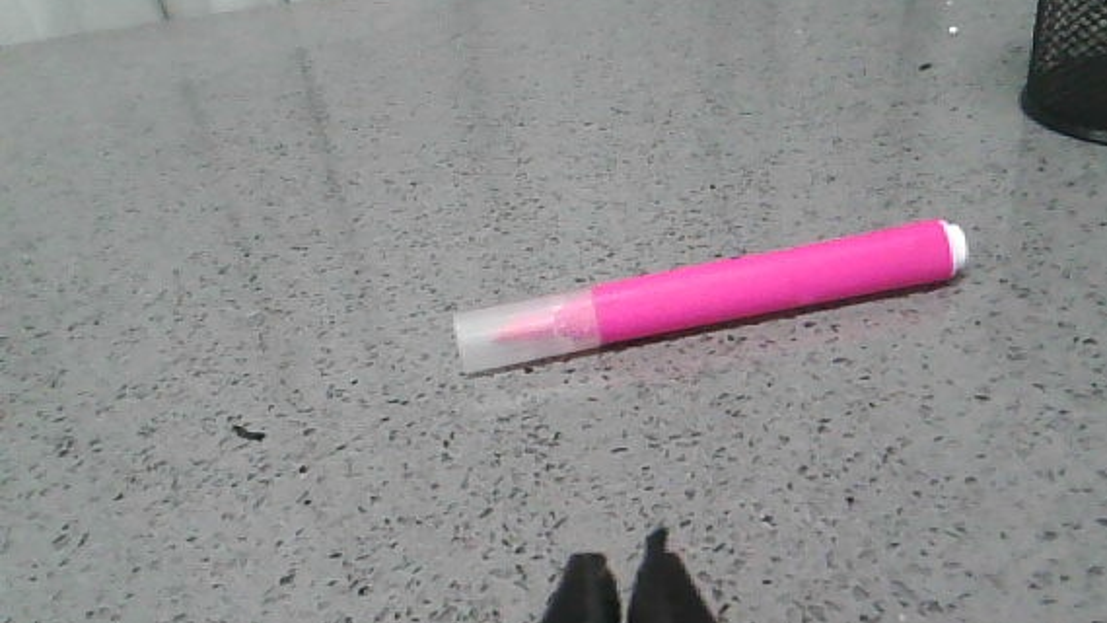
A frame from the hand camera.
### Longest side of the pen near 713,293 — how long?
The estimated length of the pen near 713,293 is 5 in.

